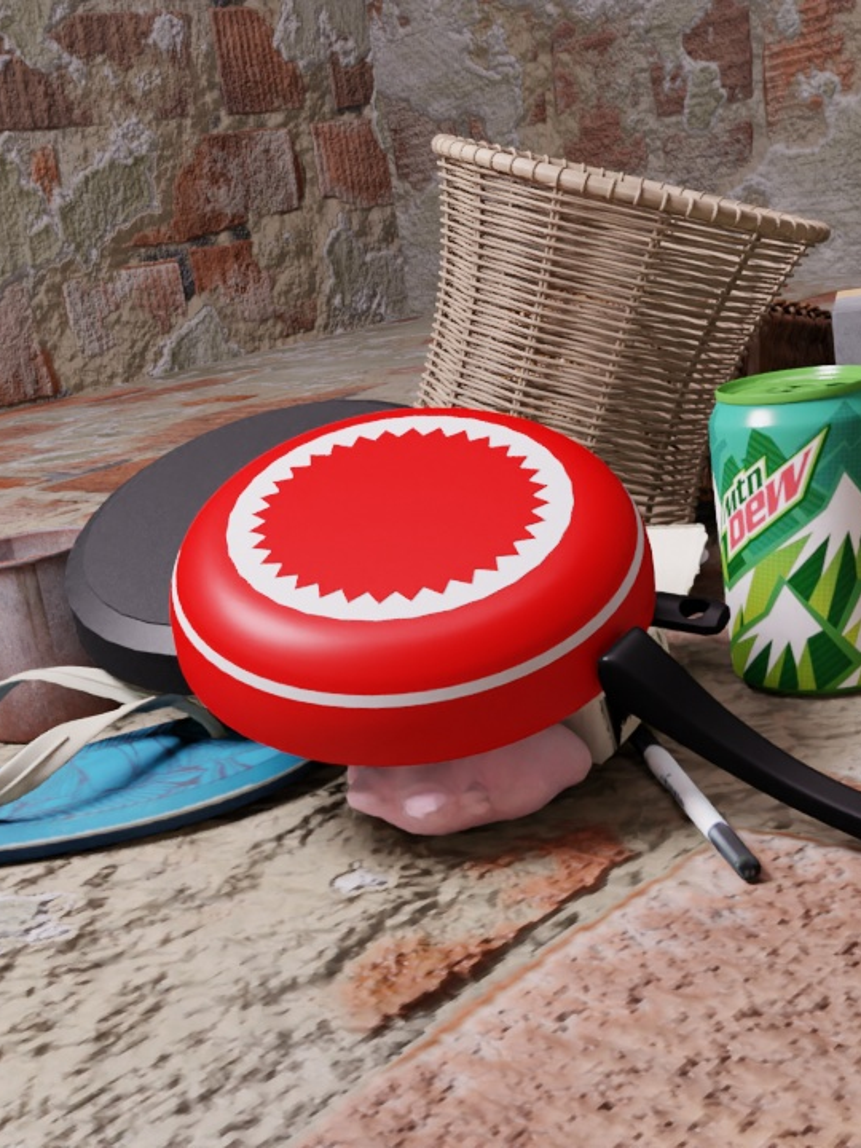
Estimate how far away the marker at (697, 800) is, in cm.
59.1
